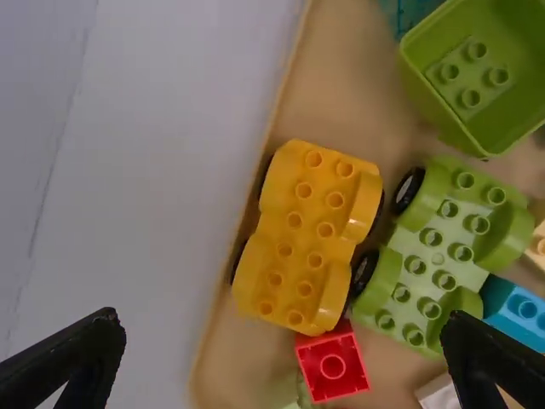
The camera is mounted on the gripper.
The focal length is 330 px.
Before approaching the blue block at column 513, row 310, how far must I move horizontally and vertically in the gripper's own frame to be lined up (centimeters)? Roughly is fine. 11 cm to the right, then 4 cm down
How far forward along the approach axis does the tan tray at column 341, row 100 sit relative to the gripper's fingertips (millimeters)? approximately 128 mm
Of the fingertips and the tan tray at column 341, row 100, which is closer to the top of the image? the tan tray at column 341, row 100
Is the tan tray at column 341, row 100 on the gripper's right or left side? right
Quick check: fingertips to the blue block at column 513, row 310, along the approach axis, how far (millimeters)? approximately 53 mm
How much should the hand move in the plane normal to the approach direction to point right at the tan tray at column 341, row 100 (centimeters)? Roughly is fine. 4 cm to the right, then 4 cm up
